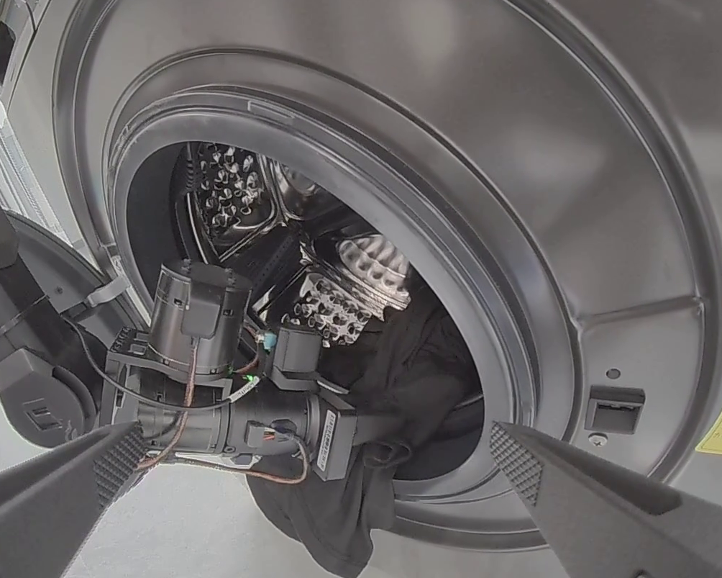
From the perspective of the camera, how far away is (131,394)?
6.99 inches

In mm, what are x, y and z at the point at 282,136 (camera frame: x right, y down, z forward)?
(-28, -55, 126)

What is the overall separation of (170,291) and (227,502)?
63.6 centimetres

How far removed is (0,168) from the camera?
6.731ft

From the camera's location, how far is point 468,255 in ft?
0.417

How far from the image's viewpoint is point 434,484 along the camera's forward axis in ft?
0.817

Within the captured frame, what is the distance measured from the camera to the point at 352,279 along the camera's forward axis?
0.600 m

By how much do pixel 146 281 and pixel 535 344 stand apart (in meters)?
0.293

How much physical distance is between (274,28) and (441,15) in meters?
0.059

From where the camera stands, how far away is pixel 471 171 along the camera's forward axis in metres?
0.111

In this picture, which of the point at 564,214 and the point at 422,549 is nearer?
the point at 564,214

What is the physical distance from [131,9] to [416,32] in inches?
5.42

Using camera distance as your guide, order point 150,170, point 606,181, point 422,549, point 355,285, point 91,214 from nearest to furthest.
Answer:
point 606,181 → point 150,170 → point 91,214 → point 422,549 → point 355,285

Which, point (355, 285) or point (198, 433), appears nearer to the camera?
point (198, 433)

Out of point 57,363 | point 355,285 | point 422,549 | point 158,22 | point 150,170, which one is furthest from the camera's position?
point 355,285

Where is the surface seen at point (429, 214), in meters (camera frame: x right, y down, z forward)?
(0.023, -0.025, 0.124)

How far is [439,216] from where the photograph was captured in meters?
0.123

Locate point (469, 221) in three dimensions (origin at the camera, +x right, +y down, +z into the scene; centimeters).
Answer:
(3.6, -2.2, 12.2)

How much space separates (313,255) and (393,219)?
48.6cm

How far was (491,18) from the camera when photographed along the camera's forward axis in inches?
2.96

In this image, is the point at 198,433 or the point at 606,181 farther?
the point at 198,433

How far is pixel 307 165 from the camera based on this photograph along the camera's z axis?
0.428 ft

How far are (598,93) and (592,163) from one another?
0.061 ft
